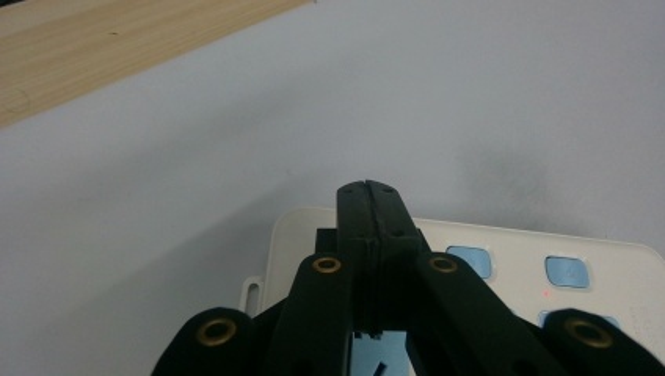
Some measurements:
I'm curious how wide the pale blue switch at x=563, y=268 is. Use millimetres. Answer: 11
